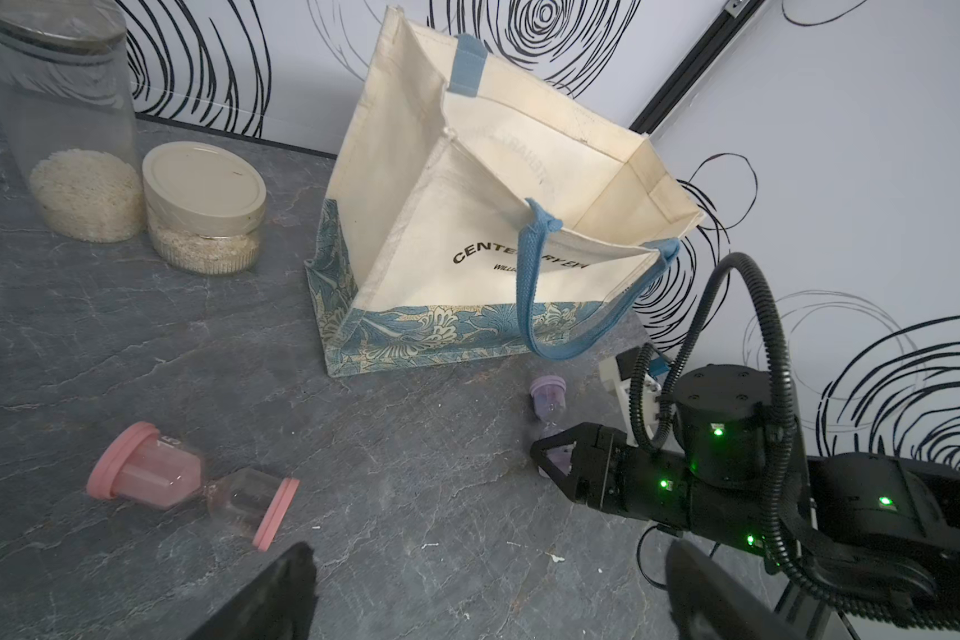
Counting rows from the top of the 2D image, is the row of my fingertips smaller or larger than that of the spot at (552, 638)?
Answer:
smaller
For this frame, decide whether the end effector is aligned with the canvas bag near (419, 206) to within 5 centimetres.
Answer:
no
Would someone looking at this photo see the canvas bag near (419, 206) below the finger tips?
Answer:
no
